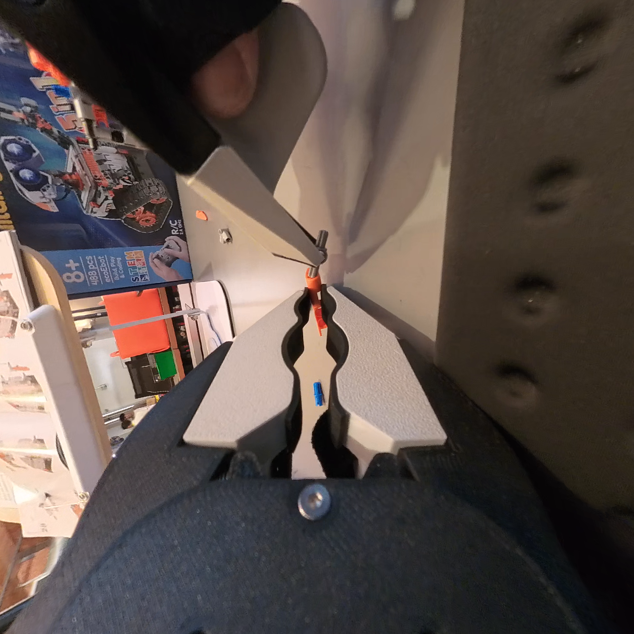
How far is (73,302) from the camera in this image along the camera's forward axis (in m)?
2.567

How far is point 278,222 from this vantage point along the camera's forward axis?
0.319 ft

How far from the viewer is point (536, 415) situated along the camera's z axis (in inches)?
2.46

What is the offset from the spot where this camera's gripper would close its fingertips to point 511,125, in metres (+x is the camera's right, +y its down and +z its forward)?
(0.041, -0.025, -0.095)

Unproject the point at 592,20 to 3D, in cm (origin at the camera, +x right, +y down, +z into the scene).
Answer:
(4.6, -5.0, 4.5)

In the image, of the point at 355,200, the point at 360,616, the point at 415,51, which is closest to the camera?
the point at 360,616

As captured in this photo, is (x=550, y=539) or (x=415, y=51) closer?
(x=550, y=539)

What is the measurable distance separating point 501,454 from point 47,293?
0.366 metres

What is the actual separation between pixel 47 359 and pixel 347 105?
1.084 feet

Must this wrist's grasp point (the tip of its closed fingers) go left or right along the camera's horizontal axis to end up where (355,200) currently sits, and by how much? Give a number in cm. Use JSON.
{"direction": "right", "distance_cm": 1.7}

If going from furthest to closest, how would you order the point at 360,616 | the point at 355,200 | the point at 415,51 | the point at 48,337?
1. the point at 48,337
2. the point at 355,200
3. the point at 415,51
4. the point at 360,616

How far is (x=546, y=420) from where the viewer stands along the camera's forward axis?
0.061 metres

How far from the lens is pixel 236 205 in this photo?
8.5 cm

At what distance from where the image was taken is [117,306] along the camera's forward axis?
150.6 centimetres

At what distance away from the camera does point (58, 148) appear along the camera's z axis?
1.083ft

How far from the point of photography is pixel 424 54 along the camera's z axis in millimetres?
86

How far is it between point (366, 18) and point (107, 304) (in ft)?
5.985

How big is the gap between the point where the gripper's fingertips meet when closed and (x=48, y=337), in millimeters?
278

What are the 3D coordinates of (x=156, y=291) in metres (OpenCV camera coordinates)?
(-0.970, -0.157, 1.610)

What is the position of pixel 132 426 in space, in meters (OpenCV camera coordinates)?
(-2.213, 1.312, 3.197)

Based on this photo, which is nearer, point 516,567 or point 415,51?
point 516,567

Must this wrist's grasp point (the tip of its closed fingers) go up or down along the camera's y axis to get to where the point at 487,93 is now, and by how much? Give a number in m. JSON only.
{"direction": "up", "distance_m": 0.034}

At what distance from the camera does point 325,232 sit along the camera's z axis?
0.412 ft

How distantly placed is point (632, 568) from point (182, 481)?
0.305 ft

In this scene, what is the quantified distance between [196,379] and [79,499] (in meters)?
0.386

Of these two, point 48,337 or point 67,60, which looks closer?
point 67,60

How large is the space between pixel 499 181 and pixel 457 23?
0.187 feet
